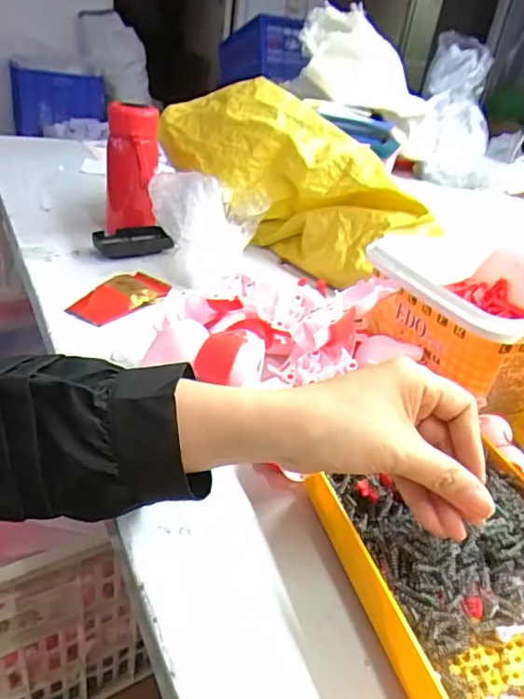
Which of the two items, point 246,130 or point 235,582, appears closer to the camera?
point 235,582

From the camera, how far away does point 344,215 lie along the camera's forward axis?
28.57 inches

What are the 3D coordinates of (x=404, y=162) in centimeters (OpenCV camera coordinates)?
(39.1, -51.4, 147.5)

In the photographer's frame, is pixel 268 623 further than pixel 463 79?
No

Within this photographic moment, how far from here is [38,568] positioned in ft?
2.28

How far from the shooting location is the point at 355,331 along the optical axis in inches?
20.81

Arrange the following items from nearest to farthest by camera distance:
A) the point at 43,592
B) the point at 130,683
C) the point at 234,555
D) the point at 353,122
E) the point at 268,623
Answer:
the point at 268,623 → the point at 234,555 → the point at 43,592 → the point at 130,683 → the point at 353,122

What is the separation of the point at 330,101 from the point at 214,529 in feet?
4.36

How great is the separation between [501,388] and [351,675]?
286 millimetres

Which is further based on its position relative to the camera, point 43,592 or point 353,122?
point 353,122

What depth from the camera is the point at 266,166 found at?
77.4cm

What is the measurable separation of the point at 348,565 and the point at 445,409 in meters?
0.11

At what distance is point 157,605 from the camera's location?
30.4cm

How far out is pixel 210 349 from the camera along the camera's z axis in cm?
48.3

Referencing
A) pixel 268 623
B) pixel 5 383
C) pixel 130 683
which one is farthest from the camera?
pixel 130 683

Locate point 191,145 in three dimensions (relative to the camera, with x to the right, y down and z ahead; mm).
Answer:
(-108, -312, 822)

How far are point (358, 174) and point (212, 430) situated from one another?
0.57 m

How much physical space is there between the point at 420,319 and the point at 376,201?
0.981 ft

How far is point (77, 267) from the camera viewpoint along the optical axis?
71.8 cm

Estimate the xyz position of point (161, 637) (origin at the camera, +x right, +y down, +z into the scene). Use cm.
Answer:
(-5.4, 15.4, 28.8)

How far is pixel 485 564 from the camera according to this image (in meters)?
0.32

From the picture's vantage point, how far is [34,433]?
28.4cm

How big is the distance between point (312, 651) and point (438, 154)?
4.785 ft
